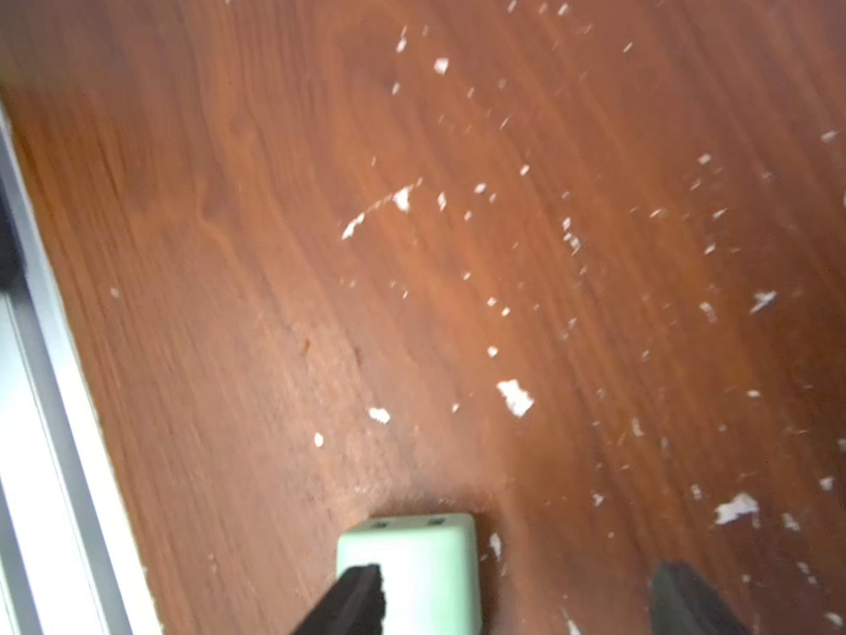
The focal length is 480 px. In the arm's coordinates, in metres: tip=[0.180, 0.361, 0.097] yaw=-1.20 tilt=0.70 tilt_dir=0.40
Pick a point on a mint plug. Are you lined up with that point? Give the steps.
Mint plug: pixel (427, 587)
Where the gripper would land if it went straight down: (510, 530)
Error right in the image: about -0.025 m
Error up in the image: about -0.012 m
Image right, in the arm's axes = (cos(yaw), sin(yaw)) = (cos(-1.20), sin(-1.20)) = (0.362, -0.932)
Image up, in the arm's axes = (-sin(yaw), cos(yaw)) = (0.932, 0.362)
Move = error right * image right + error up * image up = -0.025 * (0.362, -0.932) + (-0.012) * (0.932, 0.362) = (-0.020, 0.019) m
Goal = tip + move = (0.180, 0.361) + (-0.020, 0.019) = (0.160, 0.380) m
Length of the move = sqrt((-0.020)^2 + 0.019^2) = 0.028 m
Lined up (within 0.02 m)? 0.028 >= 0.02, so no
